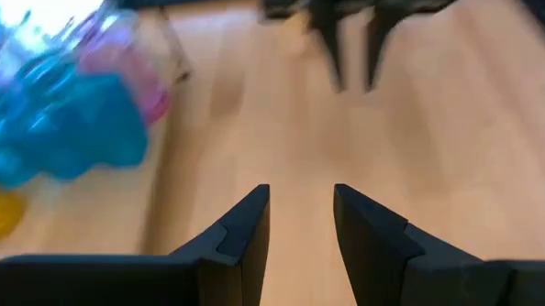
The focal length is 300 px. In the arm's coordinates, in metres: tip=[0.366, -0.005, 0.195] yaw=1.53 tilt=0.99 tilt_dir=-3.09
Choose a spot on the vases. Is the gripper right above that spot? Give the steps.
Vases: pixel (64, 132)
Going straight down, the gripper lands at: (316, 294)
Offset right in the image ≈ -0.209 m
Offset up in the image ≈ 0.115 m
Image right, in the arm's axes = (cos(yaw), sin(yaw)) = (cos(1.53), sin(1.53)) = (0.041, 0.999)
Image up, in the arm's axes = (-sin(yaw), cos(yaw)) = (-0.999, 0.041)
Move = offset right × image right + offset up × image up = -0.209 × (0.041, 0.999) + 0.115 × (-0.999, 0.041) = (-0.123, -0.204) m
Goal = tip + move = (0.366, -0.005) + (-0.123, -0.204) = (0.243, -0.209) m
Length of the move = √((-0.123)² + (-0.204)²) = 0.238 m
Lined up (within 0.02 m)? 0.238 ≥ 0.02, so no
